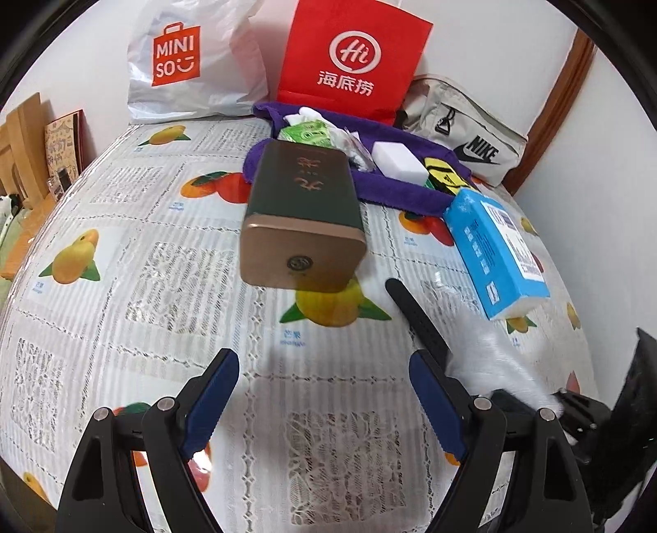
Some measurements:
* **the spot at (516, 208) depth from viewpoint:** 48.6 cm.
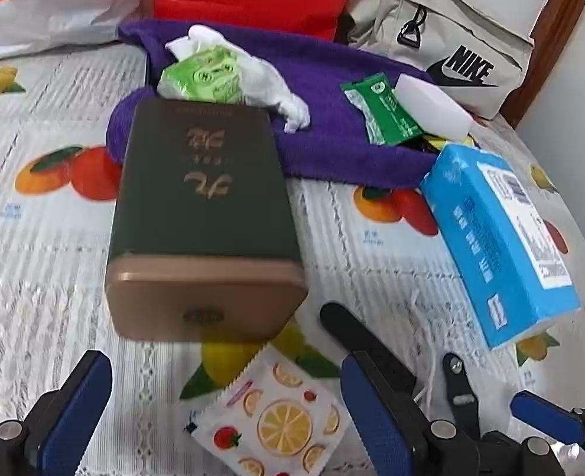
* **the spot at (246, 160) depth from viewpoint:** 17.1 cm.
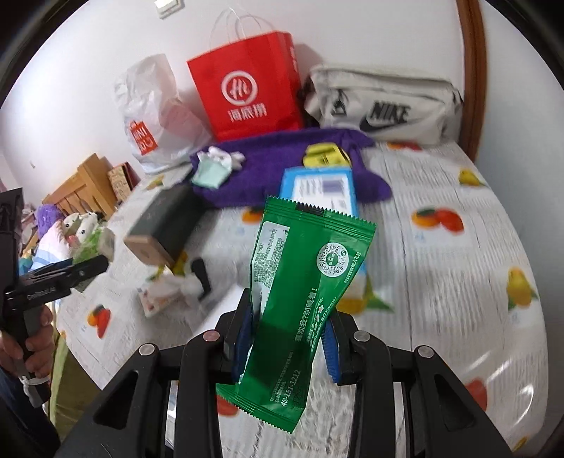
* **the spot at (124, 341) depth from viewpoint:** 21.2 cm.
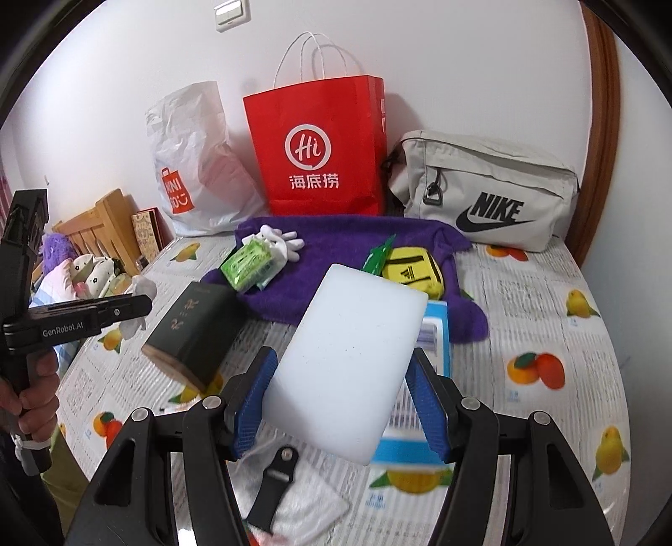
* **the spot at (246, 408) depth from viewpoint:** 7.2 cm.
